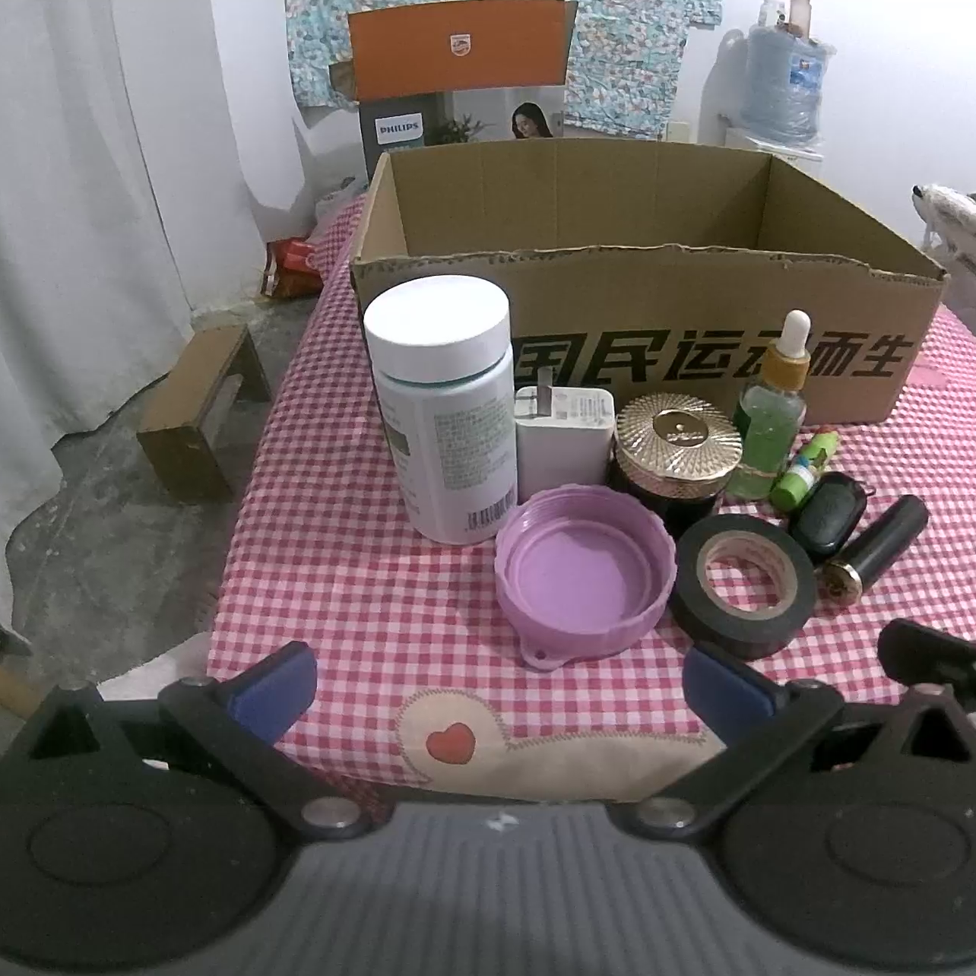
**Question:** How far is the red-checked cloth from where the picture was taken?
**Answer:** The red-checked cloth sits about 20.5cm away.

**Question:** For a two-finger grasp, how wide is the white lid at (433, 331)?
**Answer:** Best guess: 4.5cm.

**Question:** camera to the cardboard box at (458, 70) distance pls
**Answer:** Somewhere near 89.2cm.

